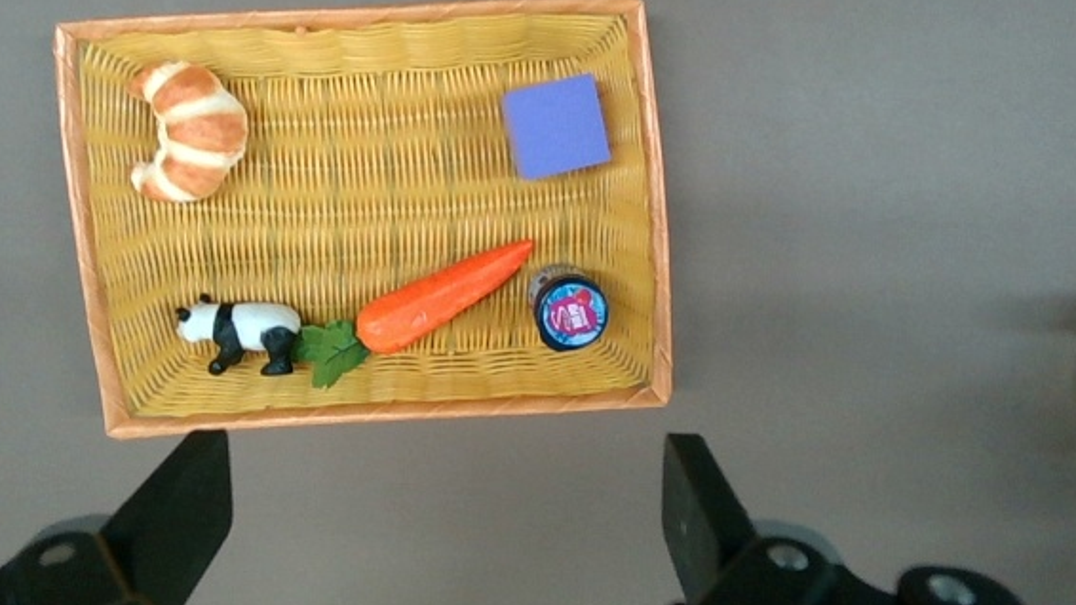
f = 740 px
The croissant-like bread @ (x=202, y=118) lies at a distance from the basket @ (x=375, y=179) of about 129 mm.
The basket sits 554 mm from the camera.
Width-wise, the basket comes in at 277 mm.
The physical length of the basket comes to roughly 394 mm.
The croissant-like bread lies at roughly 500 mm from the camera.
